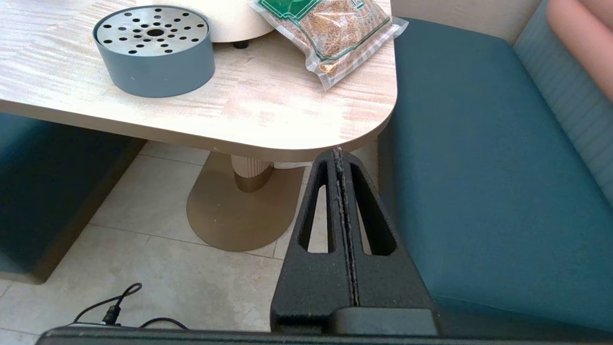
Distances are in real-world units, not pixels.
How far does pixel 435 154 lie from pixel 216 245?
72.0cm

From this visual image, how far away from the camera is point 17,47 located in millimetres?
381

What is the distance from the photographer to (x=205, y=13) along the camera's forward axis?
381 mm

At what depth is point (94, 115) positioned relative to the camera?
0.315m

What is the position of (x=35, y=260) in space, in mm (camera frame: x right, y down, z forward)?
(-722, 231, 817)

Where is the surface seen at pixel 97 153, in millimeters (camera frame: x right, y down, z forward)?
(-652, -64, 957)

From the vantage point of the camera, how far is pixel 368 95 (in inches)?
15.27

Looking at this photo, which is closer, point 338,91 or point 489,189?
point 338,91

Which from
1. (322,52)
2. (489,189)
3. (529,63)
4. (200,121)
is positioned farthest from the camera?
(529,63)

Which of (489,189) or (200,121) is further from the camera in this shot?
(489,189)

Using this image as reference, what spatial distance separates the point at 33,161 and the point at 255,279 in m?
0.647

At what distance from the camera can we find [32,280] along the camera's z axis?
33.53 inches

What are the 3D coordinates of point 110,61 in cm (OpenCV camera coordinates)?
(-20.7, -11.9, 32.3)

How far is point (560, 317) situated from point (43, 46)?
934 mm

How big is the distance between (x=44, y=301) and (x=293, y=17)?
3.351 ft

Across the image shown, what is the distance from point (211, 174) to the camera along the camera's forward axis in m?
1.191

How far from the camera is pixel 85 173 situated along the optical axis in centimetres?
91.9

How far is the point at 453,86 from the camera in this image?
3.265 ft

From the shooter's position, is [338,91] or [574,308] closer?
[338,91]

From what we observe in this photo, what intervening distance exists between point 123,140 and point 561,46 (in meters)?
1.519

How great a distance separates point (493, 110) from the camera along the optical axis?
93.1cm

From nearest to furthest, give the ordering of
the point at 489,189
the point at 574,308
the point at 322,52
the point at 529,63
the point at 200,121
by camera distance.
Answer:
the point at 200,121, the point at 322,52, the point at 574,308, the point at 489,189, the point at 529,63

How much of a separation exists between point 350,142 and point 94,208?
1.018 metres
